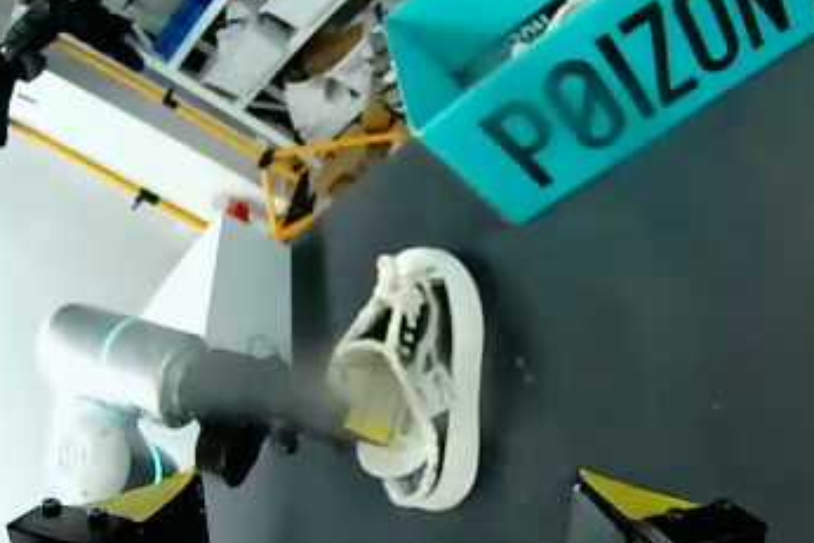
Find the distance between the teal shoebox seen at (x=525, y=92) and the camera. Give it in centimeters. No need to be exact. 36 centimeters
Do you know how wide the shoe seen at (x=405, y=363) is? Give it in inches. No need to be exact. 5 inches
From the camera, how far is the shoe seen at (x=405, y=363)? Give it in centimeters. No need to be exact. 41 centimeters
